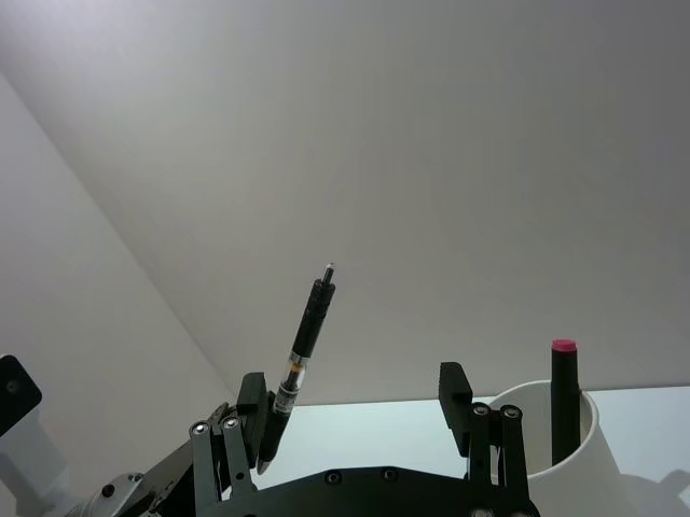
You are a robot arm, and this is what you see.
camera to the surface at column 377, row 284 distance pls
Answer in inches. 21.2 inches
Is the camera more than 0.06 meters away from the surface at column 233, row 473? Yes
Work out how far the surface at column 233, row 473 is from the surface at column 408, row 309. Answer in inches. 16.6 inches
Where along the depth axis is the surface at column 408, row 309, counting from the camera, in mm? 533 millimeters
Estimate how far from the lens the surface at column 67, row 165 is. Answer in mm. 761 millimeters
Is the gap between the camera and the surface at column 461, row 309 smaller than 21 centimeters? No
